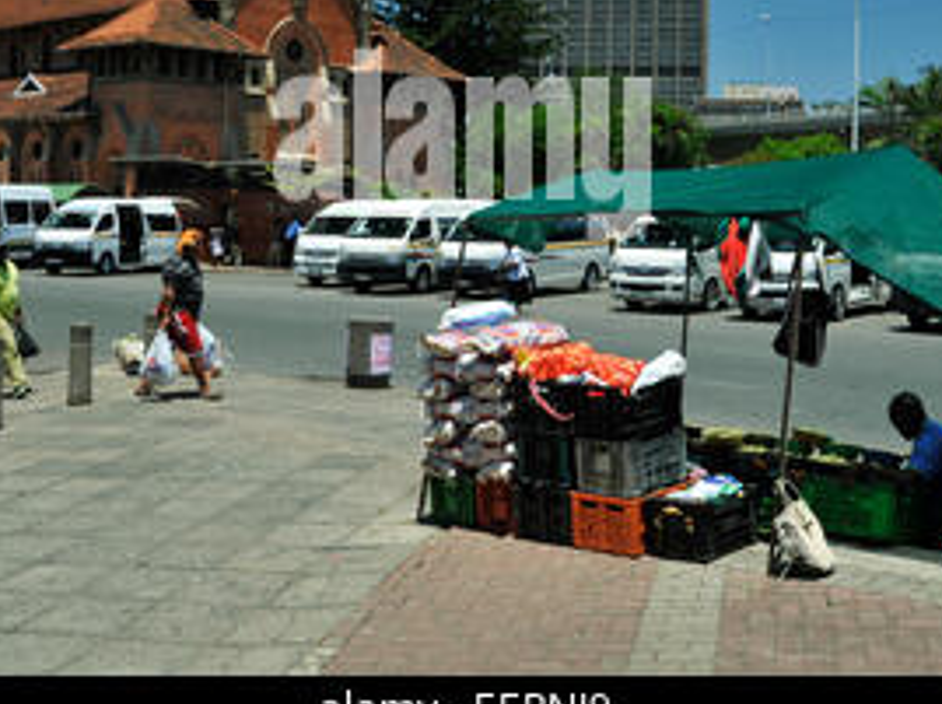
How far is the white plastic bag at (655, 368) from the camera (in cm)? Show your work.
Endpoints: (633, 382), (687, 364)
Physical size ≈ 34.7 cm
Size in pixels = √((687 - 633)² + (382 - 364)²) = 57 px
Focal length ≈ 1210 px
Distance = focal length · physical size / size in pixels = 1210 · 34.7 / 57 = 736.6 cm
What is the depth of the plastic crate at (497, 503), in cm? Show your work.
Endpoints: (495, 478), (496, 535)
Physical size ≈ 36.9 cm
Size in pixels = √((496 - 495)² + (535 - 478)²) = 57 px
Distance = focal length · physical size / size in pixels = 1210 · 36.9 / 57 = 783.3 cm
